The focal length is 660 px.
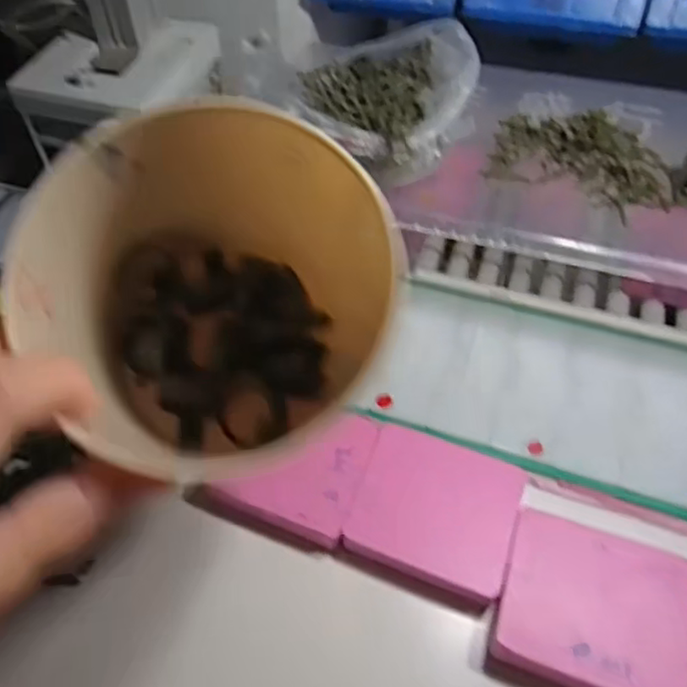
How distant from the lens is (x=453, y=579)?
36.7cm

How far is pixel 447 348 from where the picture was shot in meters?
0.471

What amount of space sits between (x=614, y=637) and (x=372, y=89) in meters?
0.350

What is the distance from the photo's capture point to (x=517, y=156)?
0.441 m

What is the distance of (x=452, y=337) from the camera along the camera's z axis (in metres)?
0.476

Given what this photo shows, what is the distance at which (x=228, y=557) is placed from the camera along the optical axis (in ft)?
1.271

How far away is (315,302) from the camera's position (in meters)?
0.281

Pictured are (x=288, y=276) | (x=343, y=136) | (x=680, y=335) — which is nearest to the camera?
(x=288, y=276)

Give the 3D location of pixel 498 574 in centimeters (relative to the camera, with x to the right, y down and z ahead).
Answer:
(7.9, 12.1, 36.7)

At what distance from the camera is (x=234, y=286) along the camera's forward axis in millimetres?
281

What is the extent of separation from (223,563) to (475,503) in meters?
0.149

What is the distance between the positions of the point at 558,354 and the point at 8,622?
14.89 inches

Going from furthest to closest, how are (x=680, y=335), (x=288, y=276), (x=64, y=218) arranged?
1. (x=680, y=335)
2. (x=288, y=276)
3. (x=64, y=218)

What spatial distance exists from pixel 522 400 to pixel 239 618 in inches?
8.78

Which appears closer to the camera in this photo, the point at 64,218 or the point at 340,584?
the point at 64,218

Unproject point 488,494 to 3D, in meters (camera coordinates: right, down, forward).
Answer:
(0.081, 0.085, 0.396)

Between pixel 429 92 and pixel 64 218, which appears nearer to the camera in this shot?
pixel 64 218

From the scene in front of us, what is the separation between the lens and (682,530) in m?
0.402

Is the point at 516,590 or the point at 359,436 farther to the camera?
the point at 359,436

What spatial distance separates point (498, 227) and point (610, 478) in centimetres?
16.8

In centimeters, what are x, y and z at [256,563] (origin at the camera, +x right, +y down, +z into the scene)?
(-5.2, 12.6, 38.7)

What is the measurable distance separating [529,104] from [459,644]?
1.169 feet

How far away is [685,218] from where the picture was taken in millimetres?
503
